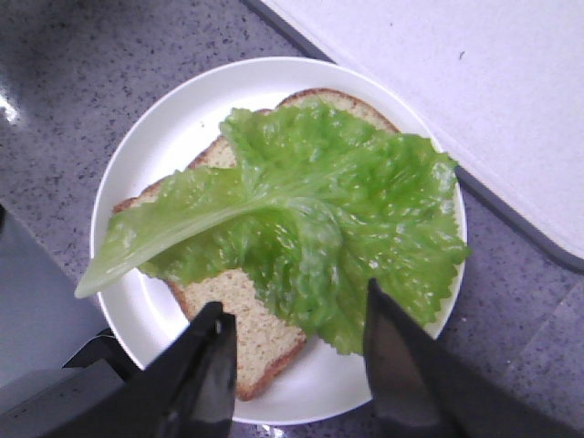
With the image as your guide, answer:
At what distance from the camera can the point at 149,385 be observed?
76mm

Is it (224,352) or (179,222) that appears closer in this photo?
(224,352)

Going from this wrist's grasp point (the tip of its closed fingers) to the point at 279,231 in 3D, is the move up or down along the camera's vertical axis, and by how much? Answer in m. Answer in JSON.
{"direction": "up", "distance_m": 0.022}

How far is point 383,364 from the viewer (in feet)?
0.316

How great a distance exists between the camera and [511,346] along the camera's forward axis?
0.222m

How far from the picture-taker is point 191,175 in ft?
0.706

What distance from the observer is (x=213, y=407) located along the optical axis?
0.092 m

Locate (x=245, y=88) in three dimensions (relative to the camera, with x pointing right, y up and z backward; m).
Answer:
(-0.025, 0.068, -0.257)

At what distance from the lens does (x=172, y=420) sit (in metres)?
0.066

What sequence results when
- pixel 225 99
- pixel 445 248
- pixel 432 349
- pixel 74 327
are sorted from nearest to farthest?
pixel 432 349
pixel 445 248
pixel 225 99
pixel 74 327

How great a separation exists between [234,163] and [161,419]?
0.572 feet

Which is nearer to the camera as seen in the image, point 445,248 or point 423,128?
point 445,248

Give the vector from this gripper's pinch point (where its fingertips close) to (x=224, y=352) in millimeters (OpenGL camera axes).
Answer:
(-18, 0, 15)

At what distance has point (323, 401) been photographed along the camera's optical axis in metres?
0.200

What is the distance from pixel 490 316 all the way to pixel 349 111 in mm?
125

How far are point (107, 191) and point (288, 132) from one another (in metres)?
0.099

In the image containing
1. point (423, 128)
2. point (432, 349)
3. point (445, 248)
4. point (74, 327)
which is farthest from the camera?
point (74, 327)

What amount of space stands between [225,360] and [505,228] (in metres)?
0.187

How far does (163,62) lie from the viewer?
0.900 feet

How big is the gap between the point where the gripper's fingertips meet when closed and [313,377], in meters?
0.104

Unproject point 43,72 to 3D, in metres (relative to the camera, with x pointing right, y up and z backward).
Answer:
(-0.149, 0.083, -0.275)

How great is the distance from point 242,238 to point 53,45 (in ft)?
0.605

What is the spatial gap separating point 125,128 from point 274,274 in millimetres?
131

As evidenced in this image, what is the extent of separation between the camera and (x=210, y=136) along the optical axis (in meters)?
0.257

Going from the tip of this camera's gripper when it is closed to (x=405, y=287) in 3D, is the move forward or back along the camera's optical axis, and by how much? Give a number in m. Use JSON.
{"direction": "forward", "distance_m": 0.071}

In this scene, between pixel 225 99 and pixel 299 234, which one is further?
pixel 225 99

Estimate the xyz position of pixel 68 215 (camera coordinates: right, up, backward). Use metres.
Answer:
(-0.122, -0.004, -0.250)
